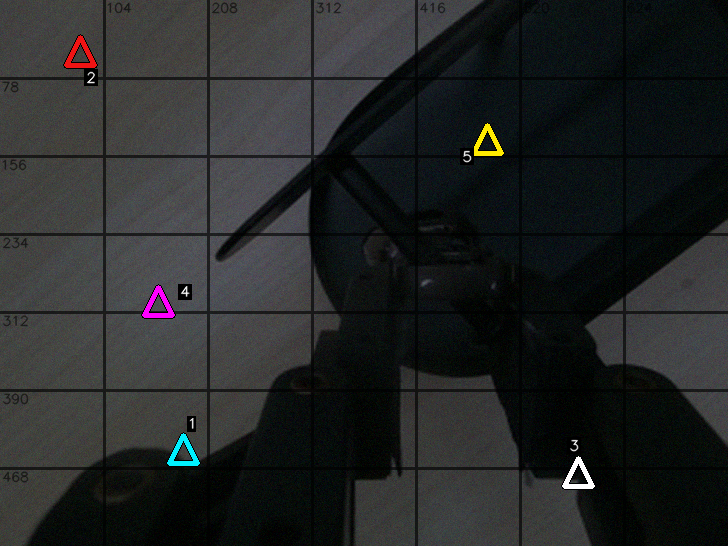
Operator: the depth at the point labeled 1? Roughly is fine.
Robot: roughly 286 mm
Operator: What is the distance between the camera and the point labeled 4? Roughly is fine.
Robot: roughly 274 mm
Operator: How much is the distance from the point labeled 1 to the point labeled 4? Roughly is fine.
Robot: roughly 86 mm
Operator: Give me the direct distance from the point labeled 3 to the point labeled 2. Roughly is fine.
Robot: roughly 291 mm
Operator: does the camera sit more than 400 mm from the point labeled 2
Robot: nope
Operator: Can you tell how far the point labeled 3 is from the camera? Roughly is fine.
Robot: roughly 77 mm
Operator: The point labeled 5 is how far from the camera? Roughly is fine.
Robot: roughly 253 mm
